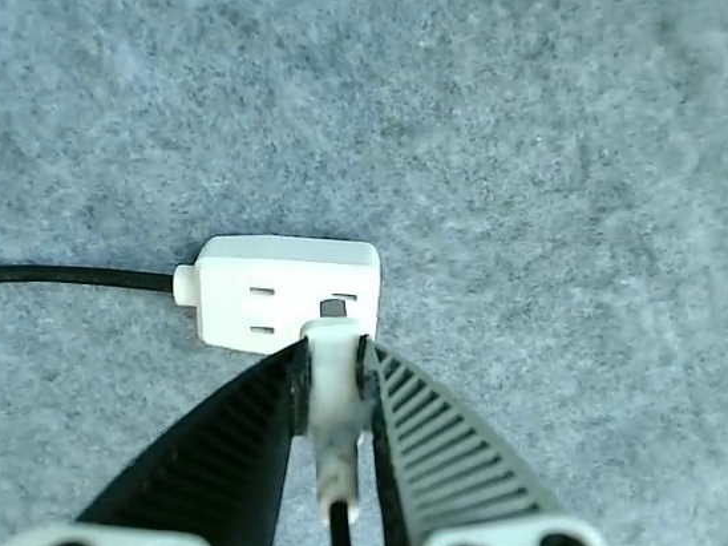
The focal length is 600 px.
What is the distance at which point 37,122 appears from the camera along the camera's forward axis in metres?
0.152

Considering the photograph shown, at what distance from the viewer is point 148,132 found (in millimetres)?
156

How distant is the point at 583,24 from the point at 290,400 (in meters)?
0.118

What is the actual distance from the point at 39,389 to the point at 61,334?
0.023 metres

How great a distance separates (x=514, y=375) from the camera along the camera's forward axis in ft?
0.656

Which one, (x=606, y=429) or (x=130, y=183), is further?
(x=606, y=429)

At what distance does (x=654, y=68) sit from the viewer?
16.0 centimetres

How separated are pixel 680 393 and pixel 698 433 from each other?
2.1cm

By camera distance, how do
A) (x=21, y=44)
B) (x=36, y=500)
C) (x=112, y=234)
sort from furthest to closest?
(x=36, y=500) > (x=112, y=234) > (x=21, y=44)

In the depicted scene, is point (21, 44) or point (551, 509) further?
point (21, 44)

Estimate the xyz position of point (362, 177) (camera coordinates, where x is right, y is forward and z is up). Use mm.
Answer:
(-1, 166, 27)

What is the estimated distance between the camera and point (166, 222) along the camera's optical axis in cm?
16.7

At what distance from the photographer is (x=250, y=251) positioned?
161mm

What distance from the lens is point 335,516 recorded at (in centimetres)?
11.7

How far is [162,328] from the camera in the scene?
0.597ft

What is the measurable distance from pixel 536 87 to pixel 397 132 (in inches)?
1.48

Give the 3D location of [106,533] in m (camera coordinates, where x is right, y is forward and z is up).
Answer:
(-0.032, 0.073, -0.032)

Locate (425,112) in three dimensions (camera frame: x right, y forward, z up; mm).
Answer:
(16, 160, 43)

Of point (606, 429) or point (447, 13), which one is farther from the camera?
point (606, 429)

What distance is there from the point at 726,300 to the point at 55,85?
205 mm

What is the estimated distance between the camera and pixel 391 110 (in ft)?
0.522

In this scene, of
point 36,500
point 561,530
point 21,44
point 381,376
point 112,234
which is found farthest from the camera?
point 36,500

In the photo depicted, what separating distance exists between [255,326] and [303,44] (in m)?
0.075
